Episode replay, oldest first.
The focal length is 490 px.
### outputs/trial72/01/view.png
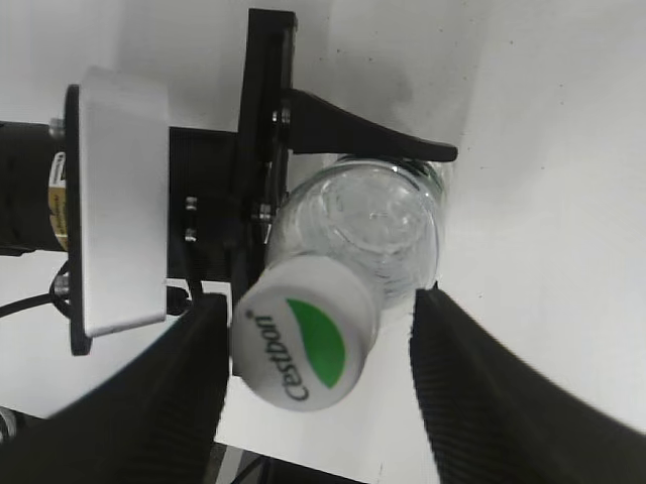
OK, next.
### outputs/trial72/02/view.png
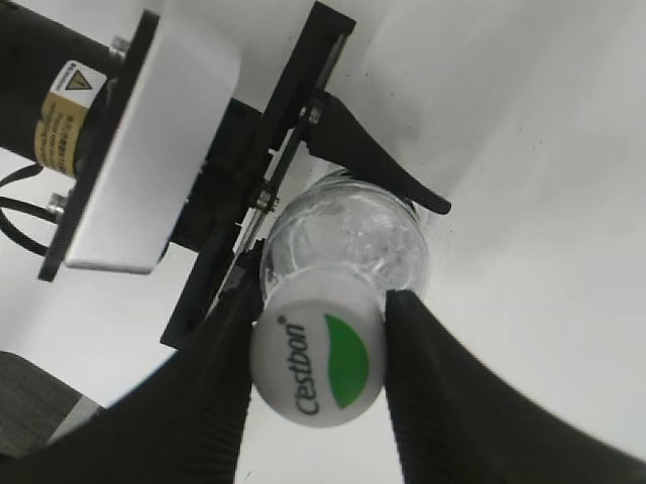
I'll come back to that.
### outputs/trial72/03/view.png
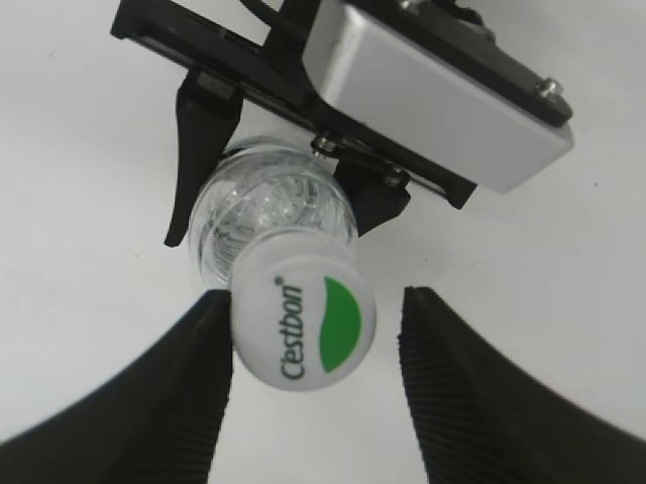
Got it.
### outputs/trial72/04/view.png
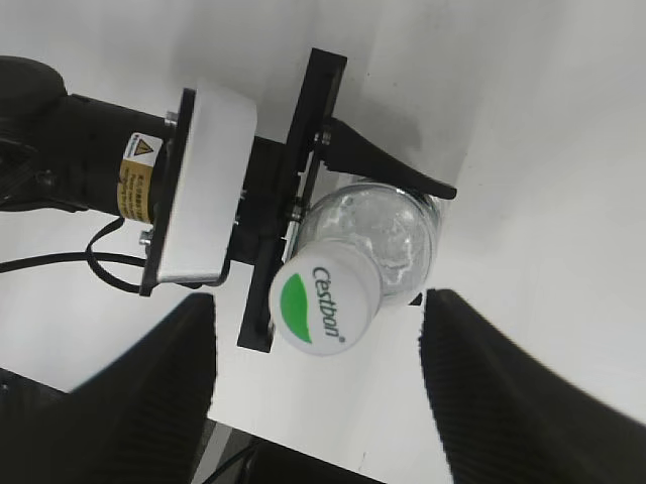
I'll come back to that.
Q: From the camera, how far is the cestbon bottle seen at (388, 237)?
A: 20.0 centimetres from the camera.
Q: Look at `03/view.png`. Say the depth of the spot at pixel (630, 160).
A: Estimated at 30.3 centimetres.
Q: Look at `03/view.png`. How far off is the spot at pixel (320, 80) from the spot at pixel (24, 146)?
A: Roughly 19.6 centimetres.
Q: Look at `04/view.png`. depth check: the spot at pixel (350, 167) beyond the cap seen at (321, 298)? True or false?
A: True
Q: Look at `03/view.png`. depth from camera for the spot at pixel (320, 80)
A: 12.1 centimetres.
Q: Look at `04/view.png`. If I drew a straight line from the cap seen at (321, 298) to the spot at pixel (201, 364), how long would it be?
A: About 4.5 centimetres.
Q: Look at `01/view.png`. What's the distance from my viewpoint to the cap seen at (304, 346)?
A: 10.3 centimetres or so.
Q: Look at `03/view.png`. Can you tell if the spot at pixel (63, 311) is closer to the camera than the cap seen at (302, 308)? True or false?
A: False
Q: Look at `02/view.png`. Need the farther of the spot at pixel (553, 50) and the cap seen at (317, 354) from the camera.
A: The spot at pixel (553, 50) is the farther one.
